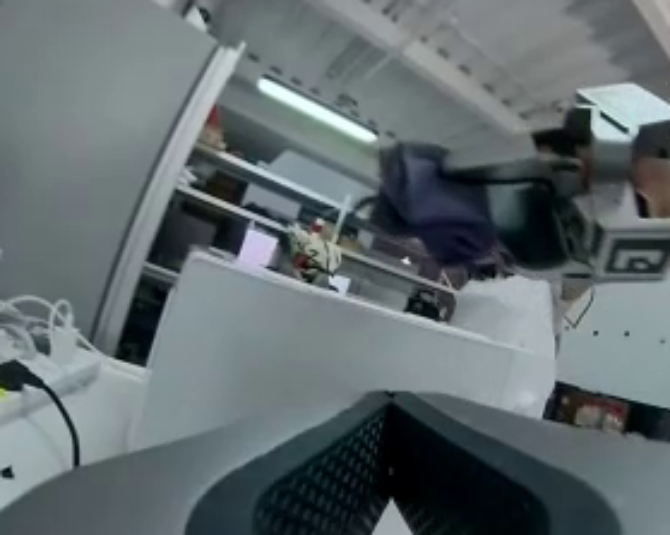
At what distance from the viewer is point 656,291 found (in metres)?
1.682

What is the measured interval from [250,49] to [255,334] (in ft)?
12.056

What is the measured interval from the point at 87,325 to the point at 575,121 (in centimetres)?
92.1

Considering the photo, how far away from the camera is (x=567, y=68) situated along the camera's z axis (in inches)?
77.63

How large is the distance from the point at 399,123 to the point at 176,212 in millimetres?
2446

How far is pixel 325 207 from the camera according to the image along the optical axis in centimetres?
382.2

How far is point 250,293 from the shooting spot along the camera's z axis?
0.277m

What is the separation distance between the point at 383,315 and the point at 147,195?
2.198 feet

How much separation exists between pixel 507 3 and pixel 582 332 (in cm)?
218.9

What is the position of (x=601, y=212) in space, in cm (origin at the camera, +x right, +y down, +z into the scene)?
(16.5, -3.0, 18.6)

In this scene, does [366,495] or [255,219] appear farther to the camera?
[255,219]

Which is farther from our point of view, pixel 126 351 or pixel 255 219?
pixel 255 219

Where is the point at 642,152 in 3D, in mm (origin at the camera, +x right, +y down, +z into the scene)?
(219, -77, 194)

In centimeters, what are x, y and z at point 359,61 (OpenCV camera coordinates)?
(16.9, -178.8, 281.5)

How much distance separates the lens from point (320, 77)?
3.302 metres

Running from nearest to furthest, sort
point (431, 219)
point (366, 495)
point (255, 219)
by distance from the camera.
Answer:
1. point (366, 495)
2. point (431, 219)
3. point (255, 219)

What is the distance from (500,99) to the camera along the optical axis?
2634mm

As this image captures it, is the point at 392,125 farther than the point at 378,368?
Yes

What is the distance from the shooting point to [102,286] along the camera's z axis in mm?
749

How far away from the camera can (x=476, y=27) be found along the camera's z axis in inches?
77.38

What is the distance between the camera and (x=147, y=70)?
71.6 centimetres

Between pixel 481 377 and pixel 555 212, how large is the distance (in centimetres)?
21.5

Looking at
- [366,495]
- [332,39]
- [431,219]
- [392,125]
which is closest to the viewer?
[366,495]
